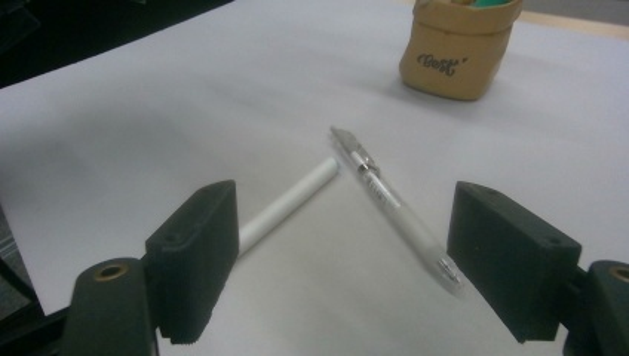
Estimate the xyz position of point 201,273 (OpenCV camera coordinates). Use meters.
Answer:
(-0.025, 0.021, 0.071)

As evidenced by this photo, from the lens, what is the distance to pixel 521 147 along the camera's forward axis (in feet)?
0.758

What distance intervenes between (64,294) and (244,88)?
224 millimetres

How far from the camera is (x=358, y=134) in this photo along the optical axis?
0.258 m

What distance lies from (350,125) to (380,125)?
2.4 cm

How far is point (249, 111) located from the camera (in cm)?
29.5

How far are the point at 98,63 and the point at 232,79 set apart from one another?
0.634 feet

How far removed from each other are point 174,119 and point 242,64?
0.360 ft

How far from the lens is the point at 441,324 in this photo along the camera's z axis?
15.2cm

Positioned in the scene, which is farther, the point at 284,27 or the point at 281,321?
the point at 284,27

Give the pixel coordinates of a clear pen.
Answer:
(393,206)

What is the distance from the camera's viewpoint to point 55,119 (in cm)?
31.5

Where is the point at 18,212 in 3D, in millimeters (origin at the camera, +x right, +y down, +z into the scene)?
(-213, 25, 231)

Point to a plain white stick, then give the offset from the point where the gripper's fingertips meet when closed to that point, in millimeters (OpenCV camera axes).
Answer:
(290, 203), offset (-24, 10, 91)

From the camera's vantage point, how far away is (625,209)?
0.187 meters

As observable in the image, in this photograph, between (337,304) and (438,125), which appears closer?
(337,304)

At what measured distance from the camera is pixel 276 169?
0.238 metres

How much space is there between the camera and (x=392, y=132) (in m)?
0.256

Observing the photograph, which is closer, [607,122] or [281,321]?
[281,321]
